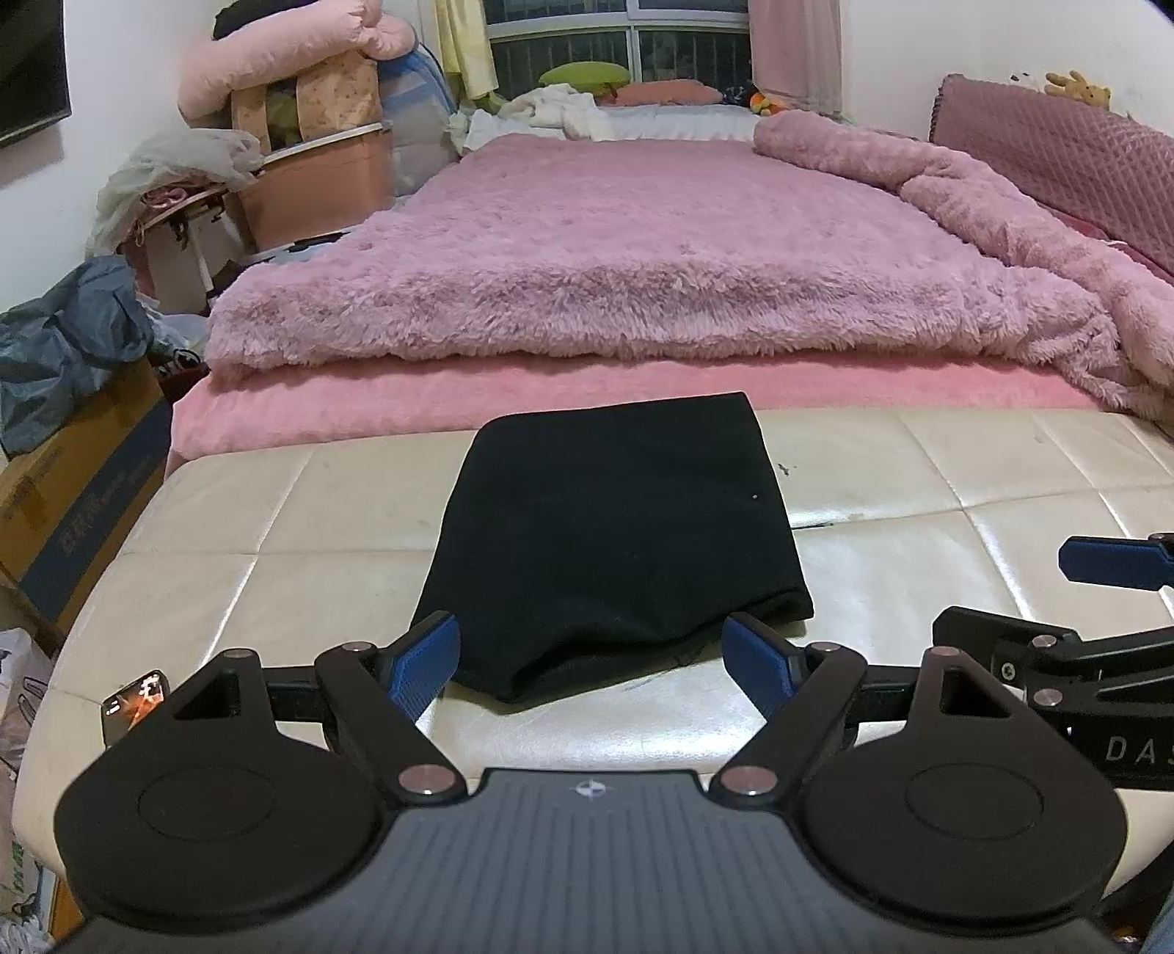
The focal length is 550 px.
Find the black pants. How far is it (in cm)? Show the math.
Location: (616, 535)
Opposite edges: (423, 587), (780, 490)
Span in the image = √((780 - 423)² + (587 - 490)²) = 370 px
True span ≈ 24.6 cm
Depth = focal length × true span / span in the image = 550 × 24.6 / 370 = 36.6 cm
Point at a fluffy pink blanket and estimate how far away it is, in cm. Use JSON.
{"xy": [646, 265], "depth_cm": 52.0}
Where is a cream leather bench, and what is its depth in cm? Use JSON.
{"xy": [954, 529], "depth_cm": 36.4}
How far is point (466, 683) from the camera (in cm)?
29.0
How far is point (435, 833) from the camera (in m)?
0.051
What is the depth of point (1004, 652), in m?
0.113
